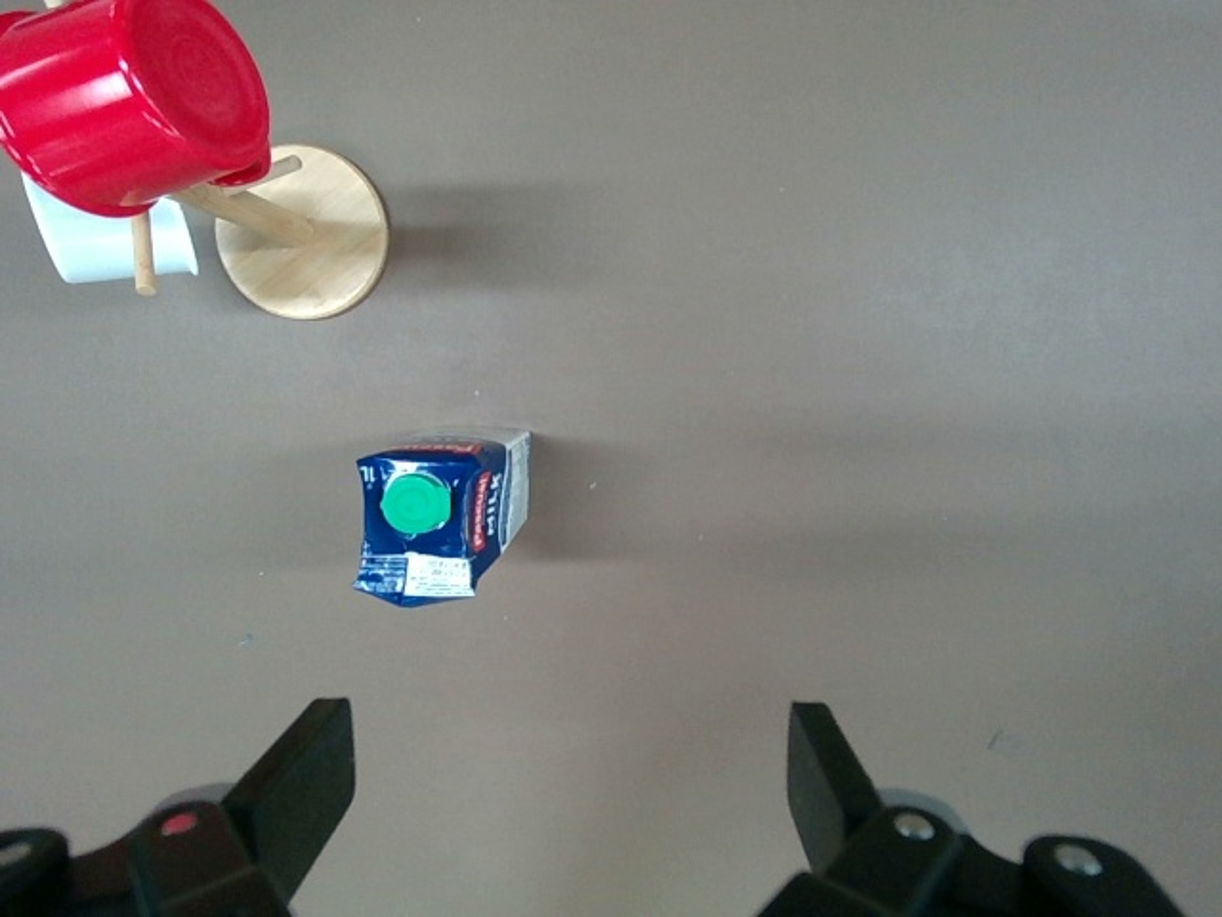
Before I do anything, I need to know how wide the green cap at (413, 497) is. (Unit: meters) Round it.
0.04 m
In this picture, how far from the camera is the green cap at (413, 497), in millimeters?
383 mm
